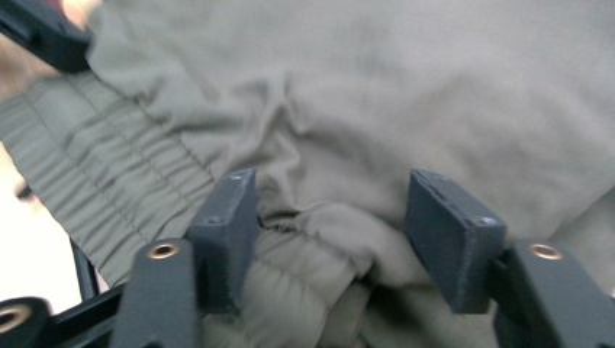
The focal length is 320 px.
### The spot at (154, 58) or the ribbed waistband at (95, 181), farther from camera?
spot at (154, 58)

### The spot at (432, 302) or the spot at (380, 137), farther from camera?
spot at (380, 137)

### The spot at (92, 208) or the spot at (287, 106), farther from camera?
spot at (287, 106)

### The spot at (392, 257) or the spot at (470, 67), farther from camera?
spot at (470, 67)

### Can you estimate how far the spot at (92, 208) is from the ribbed waistband at (95, 181), in inches? Leave out the unit.
0.4

